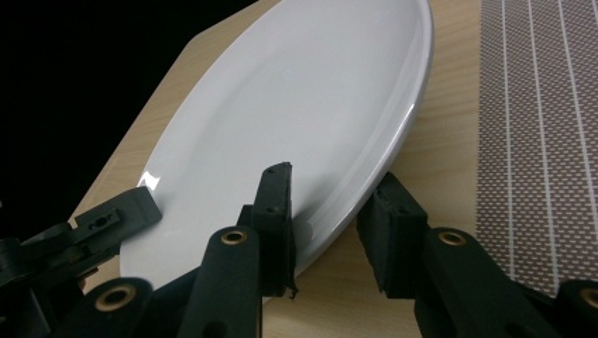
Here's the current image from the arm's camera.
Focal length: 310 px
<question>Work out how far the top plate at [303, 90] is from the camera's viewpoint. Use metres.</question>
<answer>0.182 meters.</answer>
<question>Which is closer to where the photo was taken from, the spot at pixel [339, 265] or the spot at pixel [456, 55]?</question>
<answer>The spot at pixel [339, 265].</answer>
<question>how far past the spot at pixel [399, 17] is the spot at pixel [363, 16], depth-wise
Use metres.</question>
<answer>0.028 meters.</answer>
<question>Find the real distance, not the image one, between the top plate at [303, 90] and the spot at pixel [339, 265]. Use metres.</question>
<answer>0.101 meters.</answer>
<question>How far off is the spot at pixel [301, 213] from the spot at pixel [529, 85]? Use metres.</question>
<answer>0.137 meters.</answer>
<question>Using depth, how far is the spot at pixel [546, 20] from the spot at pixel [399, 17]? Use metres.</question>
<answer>0.098 meters.</answer>
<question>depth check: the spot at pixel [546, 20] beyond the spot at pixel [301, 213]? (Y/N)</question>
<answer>Y.</answer>
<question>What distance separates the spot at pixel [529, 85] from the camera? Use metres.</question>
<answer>0.154 meters.</answer>
